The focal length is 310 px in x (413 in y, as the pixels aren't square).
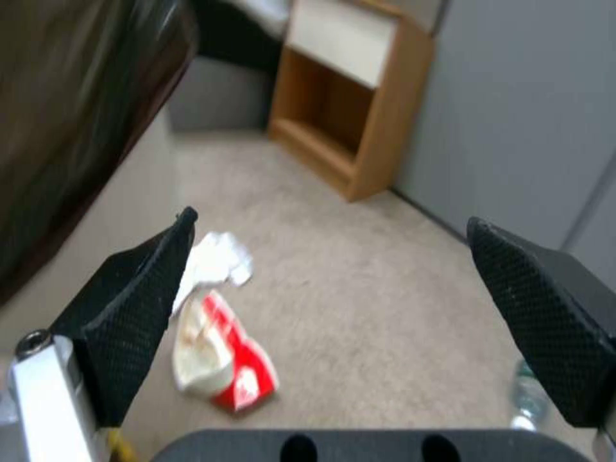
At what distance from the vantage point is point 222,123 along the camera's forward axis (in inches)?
42.32

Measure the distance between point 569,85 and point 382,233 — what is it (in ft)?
1.901

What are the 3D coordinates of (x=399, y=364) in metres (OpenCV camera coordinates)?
(0.151, 0.169, 0.526)

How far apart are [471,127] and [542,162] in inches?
8.26

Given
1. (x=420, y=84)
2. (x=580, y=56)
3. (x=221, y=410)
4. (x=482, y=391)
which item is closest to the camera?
(x=221, y=410)

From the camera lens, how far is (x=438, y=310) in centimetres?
69.6

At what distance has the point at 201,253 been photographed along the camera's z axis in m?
0.552

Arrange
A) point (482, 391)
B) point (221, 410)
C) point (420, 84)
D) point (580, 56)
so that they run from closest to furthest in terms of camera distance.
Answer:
point (221, 410) → point (482, 391) → point (580, 56) → point (420, 84)

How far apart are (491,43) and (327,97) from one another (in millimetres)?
605

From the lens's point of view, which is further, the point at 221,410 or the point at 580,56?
the point at 580,56

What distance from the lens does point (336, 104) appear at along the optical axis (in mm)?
1288

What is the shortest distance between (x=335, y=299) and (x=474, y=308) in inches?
15.26

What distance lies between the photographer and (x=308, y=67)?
3.840 ft

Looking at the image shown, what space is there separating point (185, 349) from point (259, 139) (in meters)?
0.821

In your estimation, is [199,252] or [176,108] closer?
[199,252]

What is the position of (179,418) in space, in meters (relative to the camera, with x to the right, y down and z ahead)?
(-0.148, 0.159, 0.353)

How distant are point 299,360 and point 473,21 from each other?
0.956 meters

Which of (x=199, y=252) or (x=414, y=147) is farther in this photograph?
(x=414, y=147)

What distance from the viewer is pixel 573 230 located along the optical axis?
0.874 meters

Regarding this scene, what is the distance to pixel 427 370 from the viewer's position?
1.771ft

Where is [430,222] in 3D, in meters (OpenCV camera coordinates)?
(0.429, -0.024, 1.106)

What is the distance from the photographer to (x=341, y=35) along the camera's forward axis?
904 mm

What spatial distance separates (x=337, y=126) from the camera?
1.293 m
